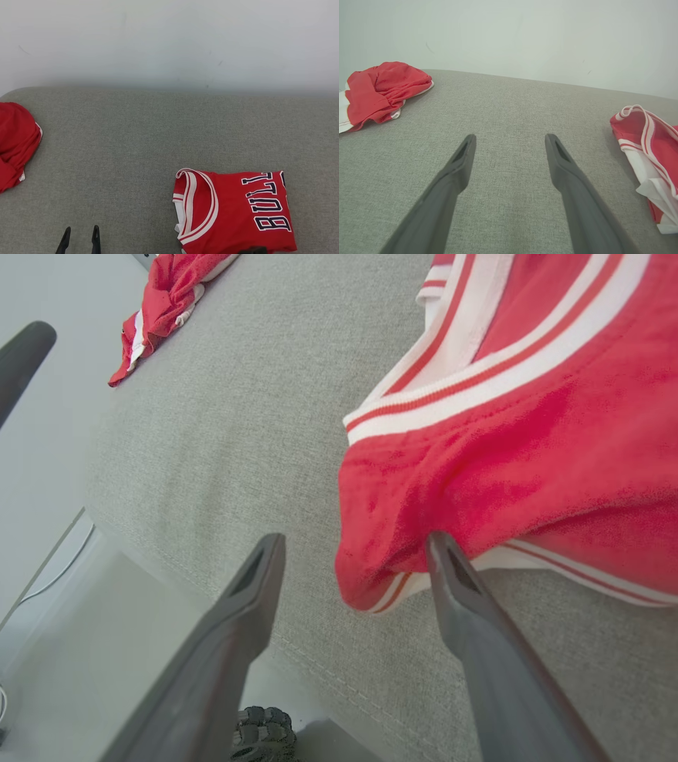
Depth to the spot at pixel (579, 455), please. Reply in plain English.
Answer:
The picture puts the spot at pixel (579, 455) at a depth of 9.4cm.
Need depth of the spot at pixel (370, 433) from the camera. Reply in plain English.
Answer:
From the lens, the spot at pixel (370, 433) is about 12.2cm away.
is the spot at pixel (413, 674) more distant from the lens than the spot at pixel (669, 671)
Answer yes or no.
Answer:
Yes.
